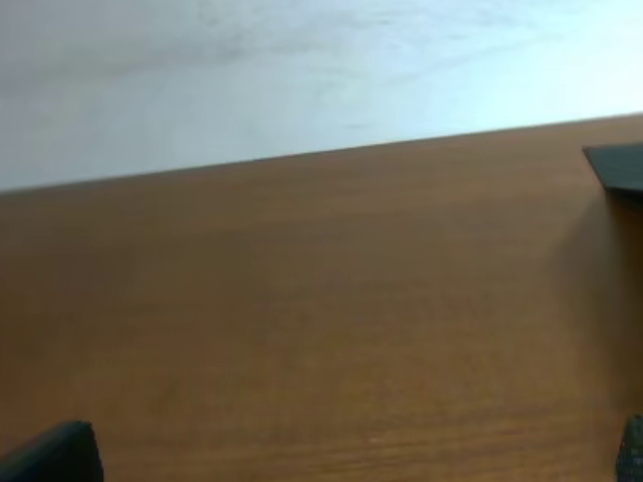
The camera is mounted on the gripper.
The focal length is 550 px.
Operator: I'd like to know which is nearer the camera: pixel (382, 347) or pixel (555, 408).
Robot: Pixel (555, 408).
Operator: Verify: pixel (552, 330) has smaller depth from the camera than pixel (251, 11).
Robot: Yes.
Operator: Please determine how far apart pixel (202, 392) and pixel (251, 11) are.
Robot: 38.1 cm.
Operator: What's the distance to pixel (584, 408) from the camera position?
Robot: 28.0 cm.
